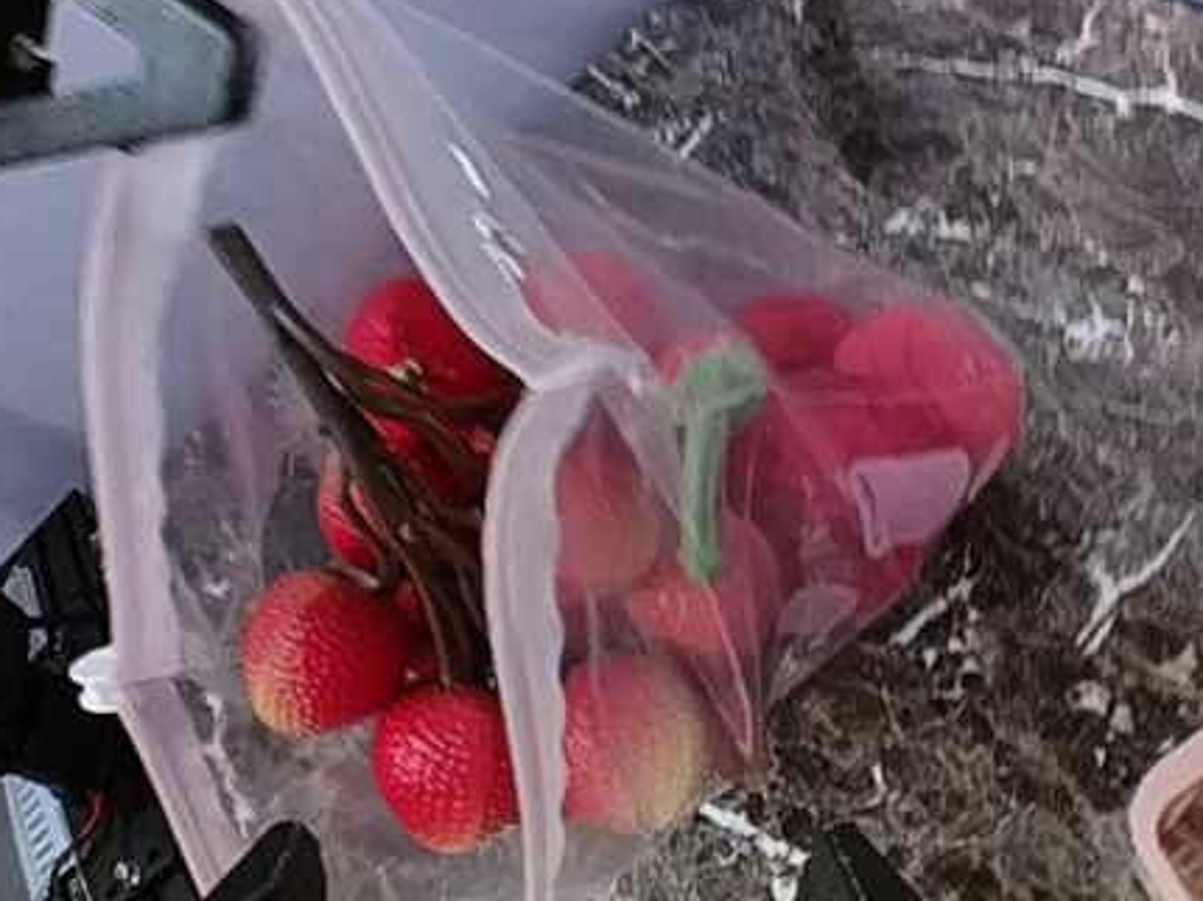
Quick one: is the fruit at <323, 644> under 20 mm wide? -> No.
